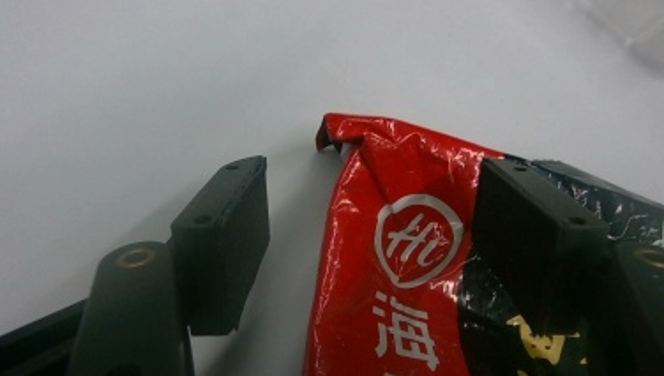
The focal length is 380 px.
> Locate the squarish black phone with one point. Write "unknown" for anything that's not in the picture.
unknown
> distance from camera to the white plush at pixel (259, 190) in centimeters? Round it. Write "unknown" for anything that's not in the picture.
unknown
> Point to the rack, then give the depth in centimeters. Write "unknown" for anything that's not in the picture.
unknown
